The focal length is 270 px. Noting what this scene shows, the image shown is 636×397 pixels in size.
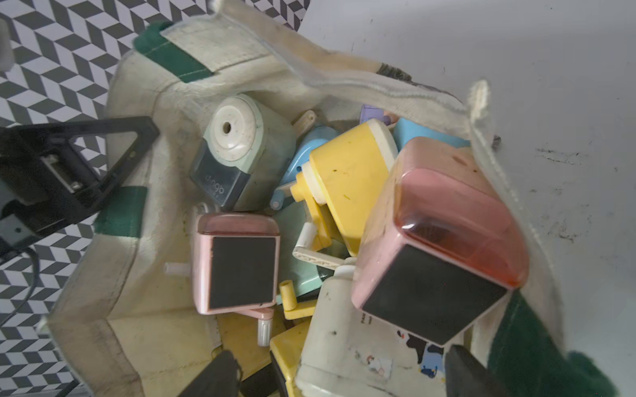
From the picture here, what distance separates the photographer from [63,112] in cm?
43.5

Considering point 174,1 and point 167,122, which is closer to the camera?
point 167,122

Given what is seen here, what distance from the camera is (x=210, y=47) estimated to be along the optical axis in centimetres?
15.7

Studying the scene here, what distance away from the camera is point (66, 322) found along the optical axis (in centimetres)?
16.8

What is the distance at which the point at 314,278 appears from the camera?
0.19 metres

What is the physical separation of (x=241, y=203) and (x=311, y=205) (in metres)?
0.07

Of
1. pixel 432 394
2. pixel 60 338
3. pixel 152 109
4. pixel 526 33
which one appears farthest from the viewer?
pixel 526 33

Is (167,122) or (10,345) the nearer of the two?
(167,122)

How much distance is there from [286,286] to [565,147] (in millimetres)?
239

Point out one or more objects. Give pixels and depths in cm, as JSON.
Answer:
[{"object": "cream sharpener", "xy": [341, 358], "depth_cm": 13.1}]

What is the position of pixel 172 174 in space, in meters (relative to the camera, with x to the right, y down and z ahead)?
(-0.122, -0.018, 0.224)

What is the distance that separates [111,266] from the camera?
19.5cm

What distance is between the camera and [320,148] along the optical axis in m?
0.19

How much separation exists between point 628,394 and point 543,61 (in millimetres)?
238

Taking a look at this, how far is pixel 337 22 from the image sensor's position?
0.46 meters

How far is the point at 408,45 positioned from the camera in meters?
0.35

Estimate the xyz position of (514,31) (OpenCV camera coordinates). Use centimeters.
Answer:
(19.0, -15.1, 26.9)

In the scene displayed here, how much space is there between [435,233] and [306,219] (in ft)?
0.38
